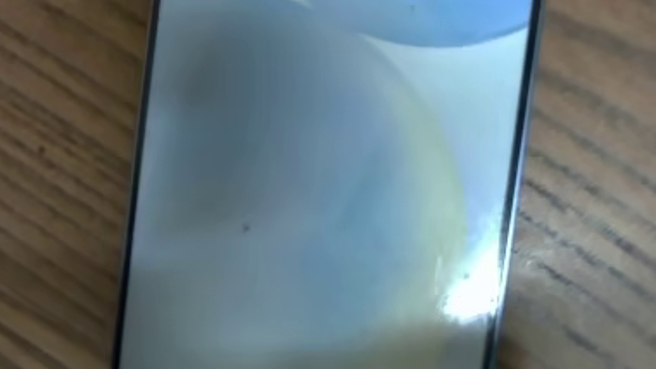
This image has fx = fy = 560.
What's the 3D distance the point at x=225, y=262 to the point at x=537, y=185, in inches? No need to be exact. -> Straight line: 3 in.
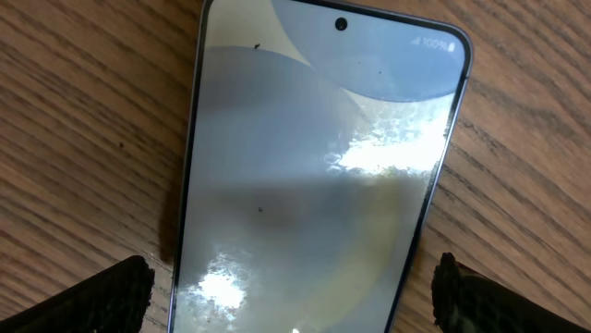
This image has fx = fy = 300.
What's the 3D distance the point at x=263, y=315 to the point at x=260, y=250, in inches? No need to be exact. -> Straight line: 1 in.
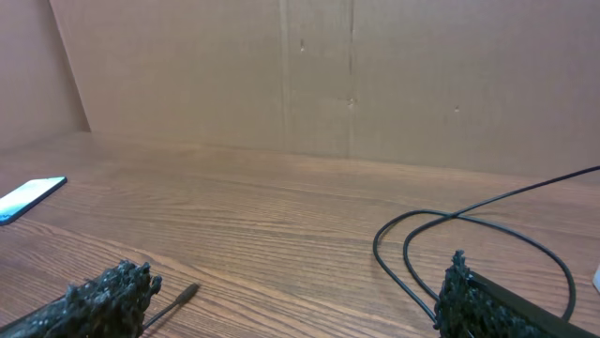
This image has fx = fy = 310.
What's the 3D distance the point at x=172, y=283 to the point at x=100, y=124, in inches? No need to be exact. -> Straight line: 30 in.
